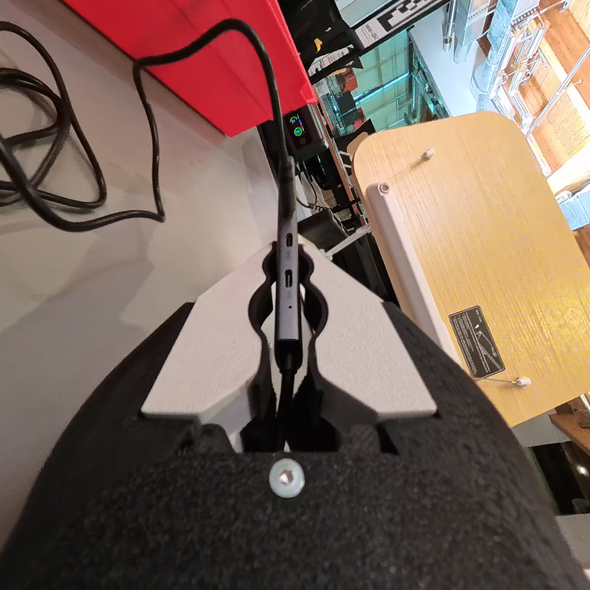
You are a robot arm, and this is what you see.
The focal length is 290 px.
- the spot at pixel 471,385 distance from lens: 7.1 centimeters
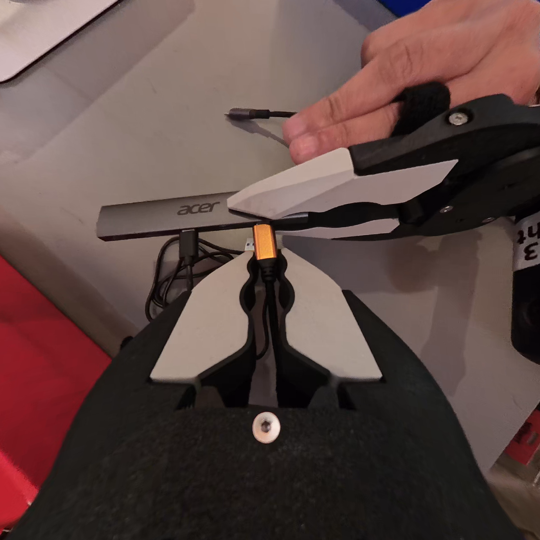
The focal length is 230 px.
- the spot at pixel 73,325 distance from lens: 18.0 centimeters
